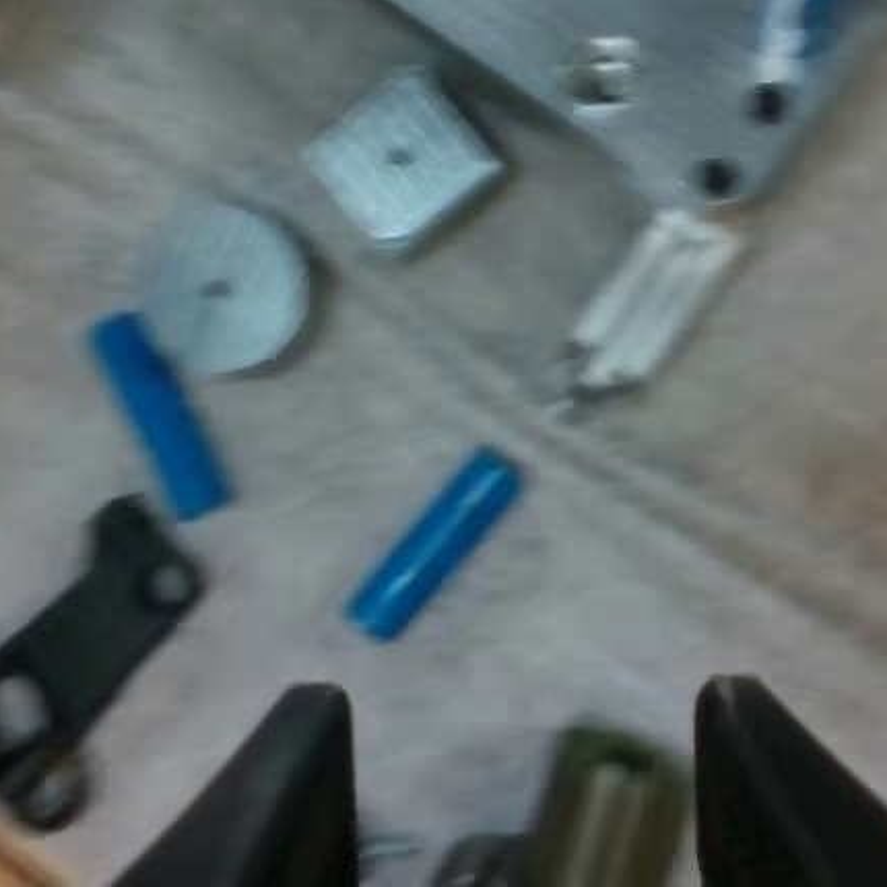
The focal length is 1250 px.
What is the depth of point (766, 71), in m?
0.306
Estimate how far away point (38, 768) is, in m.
0.382
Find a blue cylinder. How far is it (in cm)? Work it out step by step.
Pixel: (485, 485)
Endpoints: (365, 629), (508, 461)
Span in pixels = sqrt((508 - 365)**2 + (629 - 461)**2) = 221 px
Actual span ~ 6.4 cm
Depth = focal length * actual span / span in pixels = 1250 * 6.4 / 221 = 36.2 cm
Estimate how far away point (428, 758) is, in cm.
37.6
